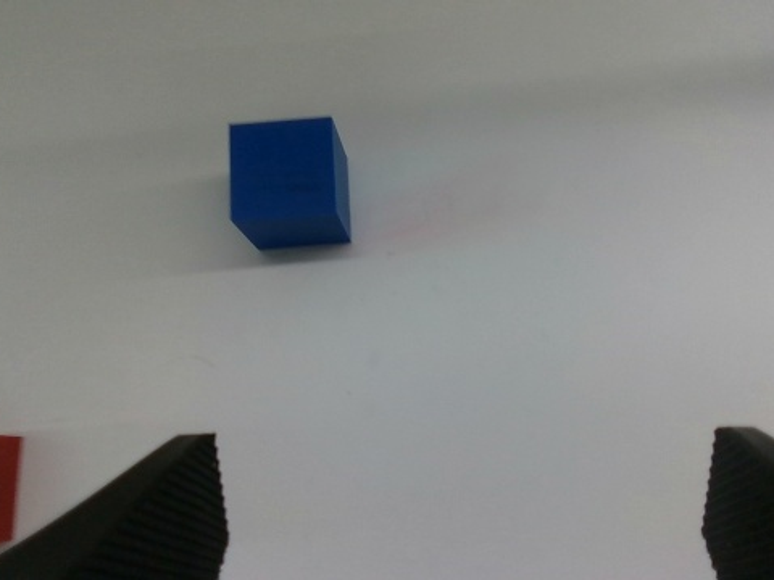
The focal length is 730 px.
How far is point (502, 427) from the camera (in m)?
0.369
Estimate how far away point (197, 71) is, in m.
0.426
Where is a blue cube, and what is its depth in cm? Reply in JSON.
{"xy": [287, 158], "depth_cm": 35.2}
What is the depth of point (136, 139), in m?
0.414
